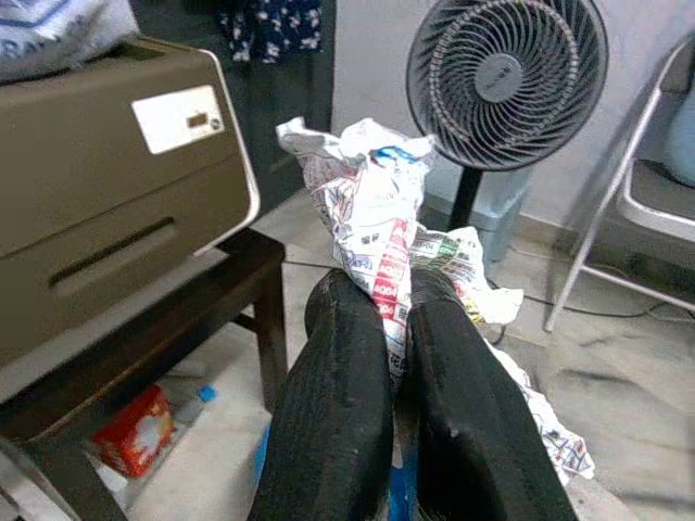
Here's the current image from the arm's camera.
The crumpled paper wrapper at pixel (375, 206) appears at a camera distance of 0.086m.
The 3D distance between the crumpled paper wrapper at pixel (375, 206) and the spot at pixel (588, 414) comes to 1.078m.
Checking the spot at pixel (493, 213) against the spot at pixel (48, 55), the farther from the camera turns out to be the spot at pixel (493, 213).
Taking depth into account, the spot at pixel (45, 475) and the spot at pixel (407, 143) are 0.535m apart.
